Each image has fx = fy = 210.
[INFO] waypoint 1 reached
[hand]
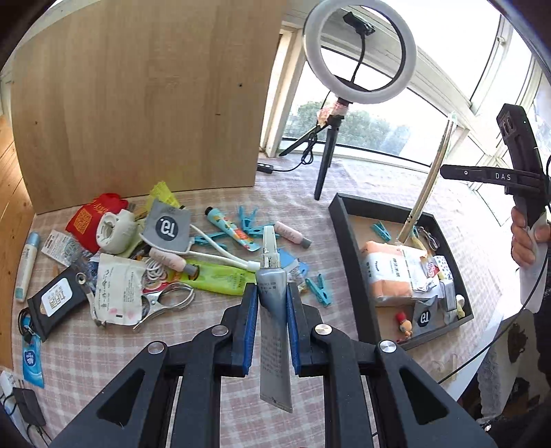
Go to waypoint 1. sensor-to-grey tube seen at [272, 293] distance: 10.8 centimetres
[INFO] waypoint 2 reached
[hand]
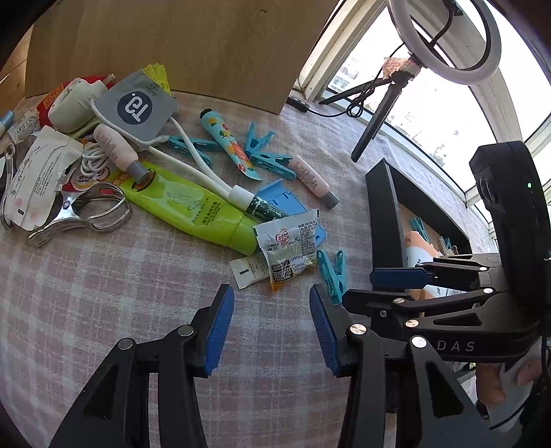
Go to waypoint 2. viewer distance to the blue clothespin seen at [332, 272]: 18.5 centimetres
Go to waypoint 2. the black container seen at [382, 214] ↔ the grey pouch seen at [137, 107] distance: 29.7 centimetres
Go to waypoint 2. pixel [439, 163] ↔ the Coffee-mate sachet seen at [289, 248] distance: 73.9 centimetres
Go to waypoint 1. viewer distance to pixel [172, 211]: 29.0 centimetres
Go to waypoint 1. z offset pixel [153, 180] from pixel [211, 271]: 5.1 centimetres
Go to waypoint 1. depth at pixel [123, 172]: 30.7 centimetres
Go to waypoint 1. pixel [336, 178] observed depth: 52.9 centimetres
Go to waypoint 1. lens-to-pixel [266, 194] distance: 42.9 centimetres
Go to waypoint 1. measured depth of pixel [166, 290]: 26.2 centimetres
